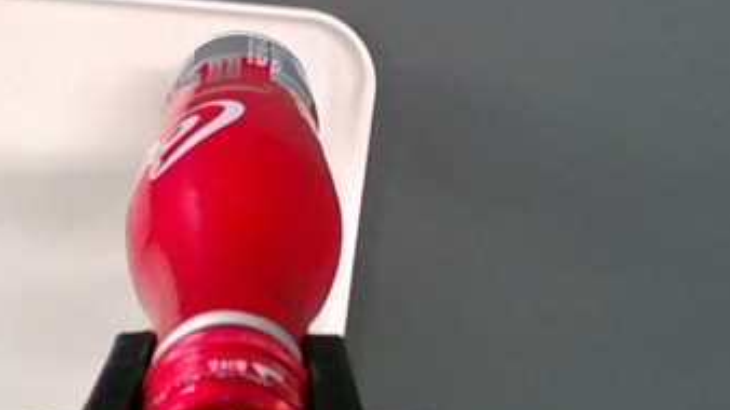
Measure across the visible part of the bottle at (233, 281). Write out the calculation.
Real size ≈ 4.5 cm
Endpoints: (134, 281), (331, 281)
Size in the image = 331 - 134 = 197 px
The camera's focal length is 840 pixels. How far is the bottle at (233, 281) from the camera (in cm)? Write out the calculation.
Distance = focal length * real size / size in the image = 840 * 4.5 / 197 = 19.2 cm
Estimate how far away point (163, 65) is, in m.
0.396
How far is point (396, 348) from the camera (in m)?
0.438
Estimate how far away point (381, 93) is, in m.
0.407
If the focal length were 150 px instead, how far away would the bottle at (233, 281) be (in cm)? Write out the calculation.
Distance = focal length * real size / size in the image = 150 * 4.5 / 197 = 3.4 cm
